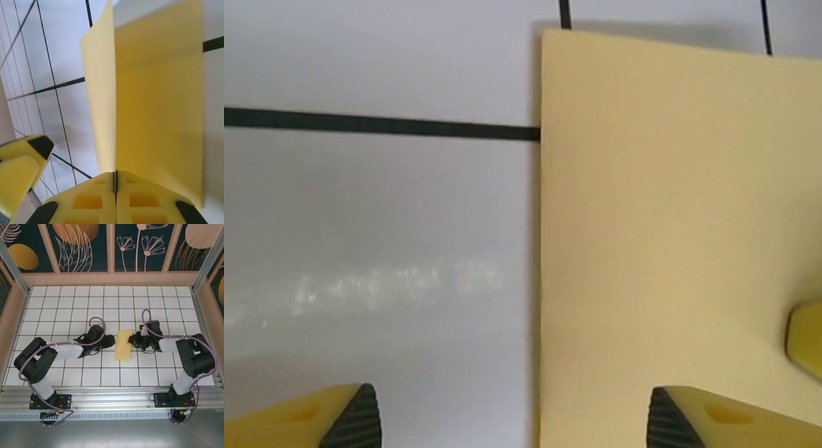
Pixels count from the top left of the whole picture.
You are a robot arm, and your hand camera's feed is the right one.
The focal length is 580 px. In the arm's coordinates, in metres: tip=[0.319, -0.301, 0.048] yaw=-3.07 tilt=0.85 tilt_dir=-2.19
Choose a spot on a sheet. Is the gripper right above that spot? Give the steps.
Sheet: pixel (700, 257)
Going straight down, the gripper lands at: (407, 381)
Error right in the image: about 0.083 m
Error up in the image: about 0.029 m
Image right, in the arm's axes = (cos(yaw), sin(yaw)) = (cos(-3.07), sin(-3.07)) = (-0.997, -0.072)
Image up, in the arm's axes = (-sin(yaw), cos(yaw)) = (0.072, -0.997)
Move = error right * image right + error up * image up = 0.083 * (-0.997, -0.072) + 0.029 * (0.072, -0.997) = (-0.081, -0.035) m
New position = tip + move = (0.319, -0.301) + (-0.081, -0.035) = (0.238, -0.336) m
Distance to move = sqrt((-0.081)^2 + (-0.035)^2) = 0.088 m
Lined up (within 0.02 m)? 0.088 >= 0.02, so no
